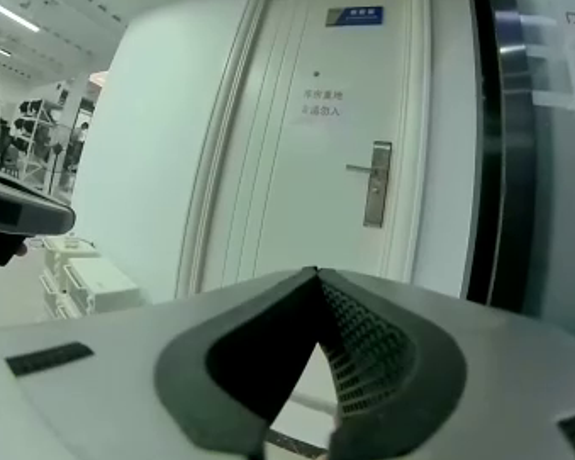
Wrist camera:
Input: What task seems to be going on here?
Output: The gripper is facing a closed door, perhaps about to reach for its handle and open it.
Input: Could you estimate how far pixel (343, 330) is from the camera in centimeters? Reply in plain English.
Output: Close to 9.8 cm.
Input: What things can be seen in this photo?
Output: There is a closed white door with a metal handle and a blue sign, pale walls, white drawers, shelves in the background, and the gripper in front.
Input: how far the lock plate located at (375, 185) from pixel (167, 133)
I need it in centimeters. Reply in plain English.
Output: They're about 116.7 cm apart.
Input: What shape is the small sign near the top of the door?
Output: A rectangle
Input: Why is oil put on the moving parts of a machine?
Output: Oil reduces friction, so the parts move smoothly and wear out more slowly.
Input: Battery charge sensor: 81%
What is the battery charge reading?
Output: The battery charge reads 81%.
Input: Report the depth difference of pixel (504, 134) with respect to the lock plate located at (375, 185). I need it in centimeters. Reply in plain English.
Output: About -36.4 cm.
